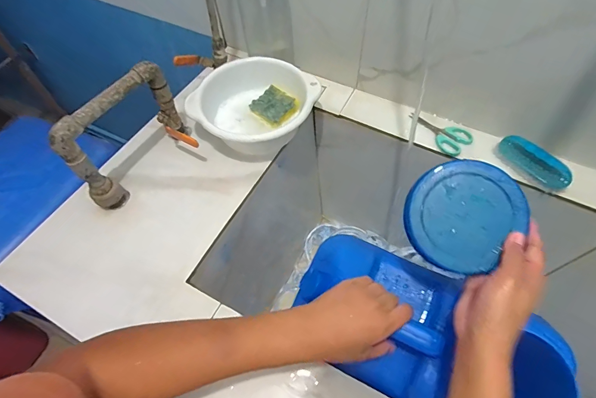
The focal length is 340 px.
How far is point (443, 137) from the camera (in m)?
0.64
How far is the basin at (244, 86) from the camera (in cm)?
62.5
